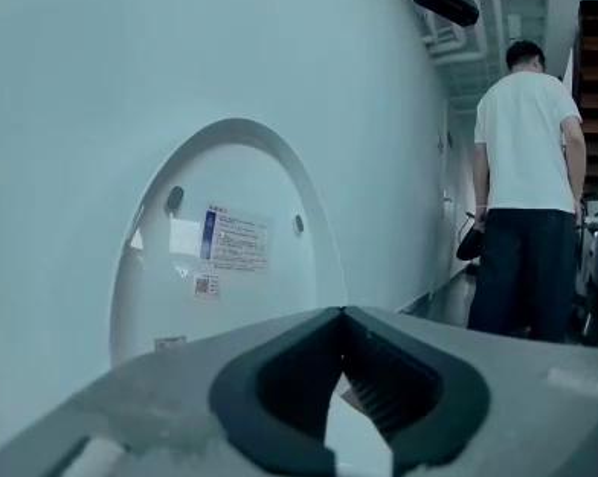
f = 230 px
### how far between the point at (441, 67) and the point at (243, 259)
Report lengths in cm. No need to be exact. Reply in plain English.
Estimated: 274 centimetres.

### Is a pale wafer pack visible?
No

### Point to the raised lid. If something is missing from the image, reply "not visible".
(221, 238)

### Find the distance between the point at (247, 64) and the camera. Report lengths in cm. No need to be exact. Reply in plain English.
42 centimetres or so.

